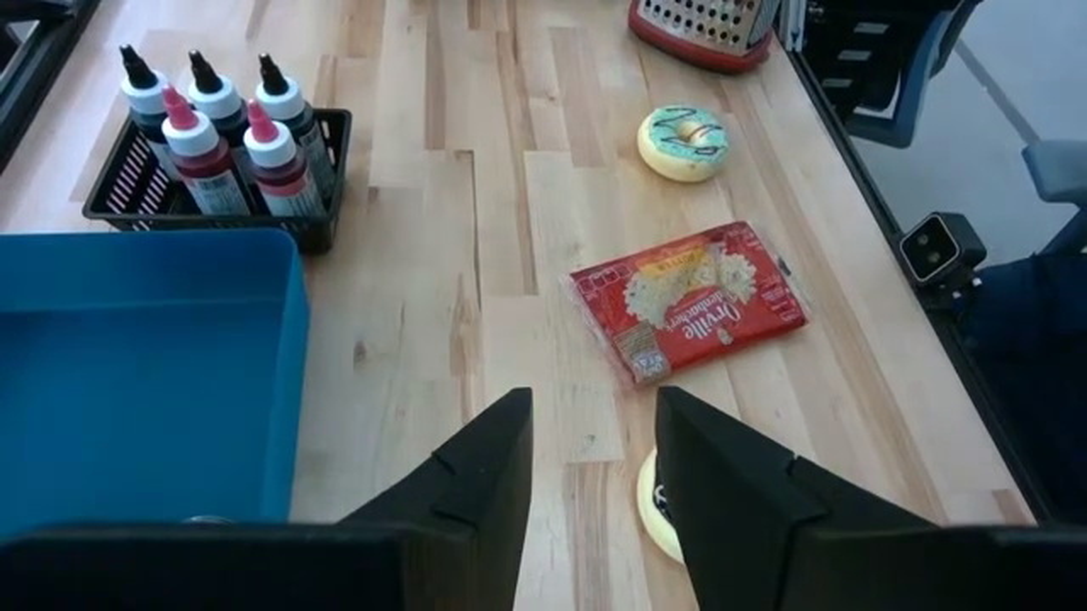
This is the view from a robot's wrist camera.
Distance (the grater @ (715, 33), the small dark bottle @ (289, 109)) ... 42.4 cm
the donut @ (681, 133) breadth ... 7.6 cm
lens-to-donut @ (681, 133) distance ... 49.3 cm
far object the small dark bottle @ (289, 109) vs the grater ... the grater
